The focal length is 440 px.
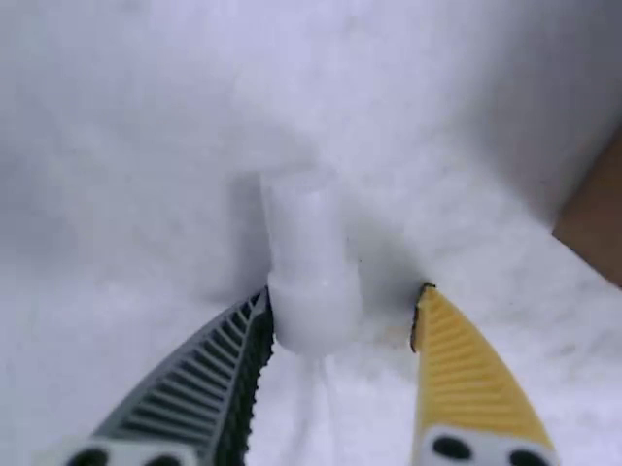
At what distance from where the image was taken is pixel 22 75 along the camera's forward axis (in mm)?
98

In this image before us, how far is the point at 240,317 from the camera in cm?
10.8

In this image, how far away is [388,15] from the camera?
94 millimetres

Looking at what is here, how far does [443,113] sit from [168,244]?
75 millimetres

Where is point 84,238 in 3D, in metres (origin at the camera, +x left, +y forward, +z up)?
(0.058, 0.112, -0.001)

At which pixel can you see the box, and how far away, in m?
[595,218], 0.098 m

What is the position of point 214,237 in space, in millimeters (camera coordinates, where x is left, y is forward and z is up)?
(25, 112, -1)

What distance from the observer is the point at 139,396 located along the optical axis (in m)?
0.085

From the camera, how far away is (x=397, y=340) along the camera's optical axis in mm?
124

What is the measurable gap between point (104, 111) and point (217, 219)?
0.116 feet

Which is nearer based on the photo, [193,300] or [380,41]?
[380,41]

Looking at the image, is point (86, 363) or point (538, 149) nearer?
point (538, 149)

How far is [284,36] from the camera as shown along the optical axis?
3.76 inches

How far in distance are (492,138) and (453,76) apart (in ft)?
0.057

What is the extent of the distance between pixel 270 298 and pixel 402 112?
5.5cm

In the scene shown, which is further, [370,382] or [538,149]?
[370,382]

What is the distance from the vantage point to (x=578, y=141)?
104mm

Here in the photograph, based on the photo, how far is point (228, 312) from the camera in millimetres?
110
